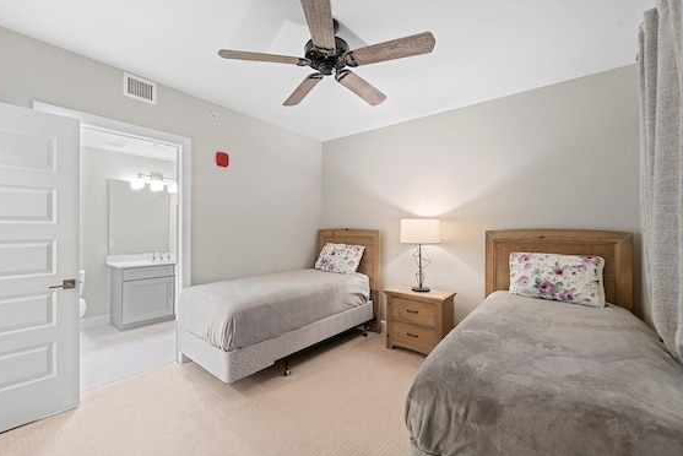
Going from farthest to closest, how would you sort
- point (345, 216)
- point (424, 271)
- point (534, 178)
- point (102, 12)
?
point (345, 216), point (424, 271), point (534, 178), point (102, 12)

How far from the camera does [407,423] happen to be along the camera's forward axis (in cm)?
125

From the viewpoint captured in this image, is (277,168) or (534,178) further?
(277,168)

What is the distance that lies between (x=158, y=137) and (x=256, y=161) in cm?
110

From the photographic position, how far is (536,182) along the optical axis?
111 inches

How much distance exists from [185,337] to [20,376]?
1.02 metres

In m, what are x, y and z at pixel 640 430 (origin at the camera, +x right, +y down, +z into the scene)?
(0.86, 0.58, 0.89)

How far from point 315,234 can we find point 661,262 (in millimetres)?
3600

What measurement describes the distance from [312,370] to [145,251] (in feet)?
11.0

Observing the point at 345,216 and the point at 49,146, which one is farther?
the point at 345,216

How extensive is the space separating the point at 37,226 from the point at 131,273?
2048 millimetres

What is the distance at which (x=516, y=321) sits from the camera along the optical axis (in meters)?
1.80

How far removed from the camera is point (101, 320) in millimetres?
3955

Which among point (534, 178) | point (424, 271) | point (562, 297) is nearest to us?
point (562, 297)

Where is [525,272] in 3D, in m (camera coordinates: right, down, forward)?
(1.56, 0.37, 2.57)

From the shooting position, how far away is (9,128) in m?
1.89

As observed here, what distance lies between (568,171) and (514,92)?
0.90m

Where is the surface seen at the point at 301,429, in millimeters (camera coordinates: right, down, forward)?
(-259, 1289, 1963)

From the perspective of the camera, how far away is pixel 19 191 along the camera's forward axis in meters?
1.93

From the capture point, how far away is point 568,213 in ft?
8.75

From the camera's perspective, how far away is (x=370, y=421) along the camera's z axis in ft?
6.74

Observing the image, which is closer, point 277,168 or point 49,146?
point 49,146

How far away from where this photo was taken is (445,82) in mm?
2691
